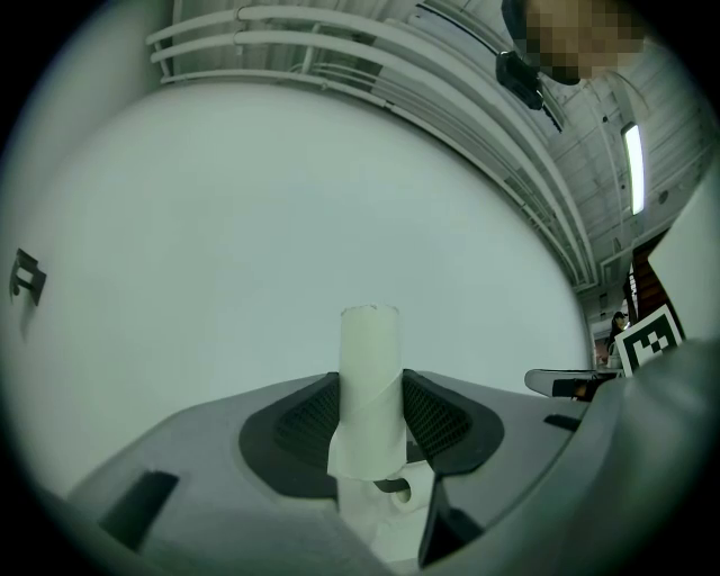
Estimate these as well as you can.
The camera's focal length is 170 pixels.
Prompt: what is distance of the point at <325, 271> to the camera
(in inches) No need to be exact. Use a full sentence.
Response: From the viewpoint of this photo, the point at <325, 271> is 12 in away.

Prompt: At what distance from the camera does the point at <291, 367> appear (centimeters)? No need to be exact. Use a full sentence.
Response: The point at <291, 367> is at a depth of 24 cm.

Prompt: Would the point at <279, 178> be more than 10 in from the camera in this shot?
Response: Yes.

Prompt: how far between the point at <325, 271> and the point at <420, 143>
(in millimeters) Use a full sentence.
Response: The distance from the point at <325, 271> to the point at <420, 143> is 1024 mm.

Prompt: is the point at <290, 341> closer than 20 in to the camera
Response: Yes.

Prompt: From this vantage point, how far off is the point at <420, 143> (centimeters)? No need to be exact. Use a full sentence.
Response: From where the picture was taken, the point at <420, 143> is about 79 cm away.

